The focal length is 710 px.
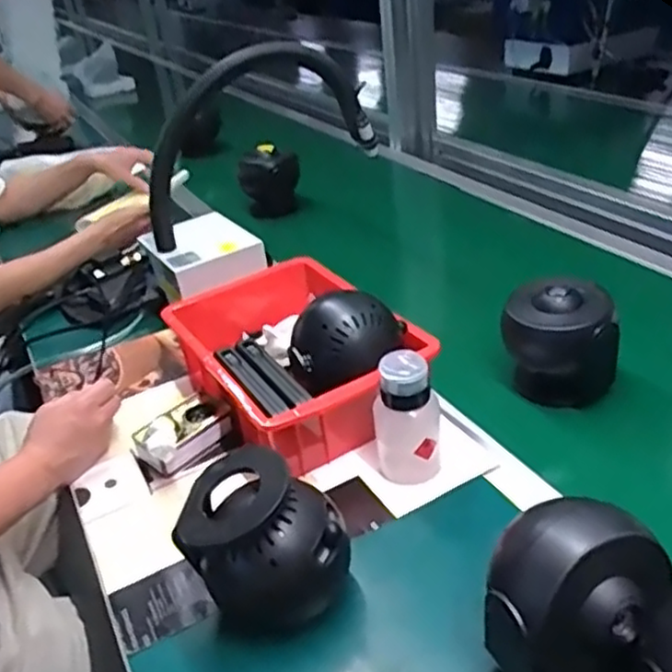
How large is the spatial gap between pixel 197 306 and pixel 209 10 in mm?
2045

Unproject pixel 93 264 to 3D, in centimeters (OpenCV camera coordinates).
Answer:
(-35.1, -10.3, 102.1)

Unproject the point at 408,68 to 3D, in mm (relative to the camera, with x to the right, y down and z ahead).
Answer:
(128, -474, 1250)

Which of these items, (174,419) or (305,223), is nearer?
(174,419)

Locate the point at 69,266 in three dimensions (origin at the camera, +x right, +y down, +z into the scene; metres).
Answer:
(-0.402, -0.105, 1.066)

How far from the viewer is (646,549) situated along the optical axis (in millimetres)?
433

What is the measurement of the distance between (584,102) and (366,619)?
138.9 cm

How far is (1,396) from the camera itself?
3.077ft

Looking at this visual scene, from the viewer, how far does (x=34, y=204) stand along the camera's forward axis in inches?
48.58

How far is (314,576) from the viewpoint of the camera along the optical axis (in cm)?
51.8

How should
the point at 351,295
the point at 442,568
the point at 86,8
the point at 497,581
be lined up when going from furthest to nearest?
the point at 86,8, the point at 351,295, the point at 442,568, the point at 497,581

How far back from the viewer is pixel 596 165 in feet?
5.43

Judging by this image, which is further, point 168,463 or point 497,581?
point 168,463

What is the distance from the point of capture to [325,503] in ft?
1.79

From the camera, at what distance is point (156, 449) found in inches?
26.46

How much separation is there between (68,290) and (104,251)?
90 mm

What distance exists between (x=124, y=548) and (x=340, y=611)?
8.81 inches

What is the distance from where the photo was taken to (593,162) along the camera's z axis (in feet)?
5.43

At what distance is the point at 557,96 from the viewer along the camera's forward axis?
5.326 ft

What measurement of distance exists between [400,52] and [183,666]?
1.04m

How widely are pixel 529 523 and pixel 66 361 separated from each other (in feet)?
2.08

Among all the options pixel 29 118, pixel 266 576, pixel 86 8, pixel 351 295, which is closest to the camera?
pixel 266 576

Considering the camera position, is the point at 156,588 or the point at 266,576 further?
the point at 156,588
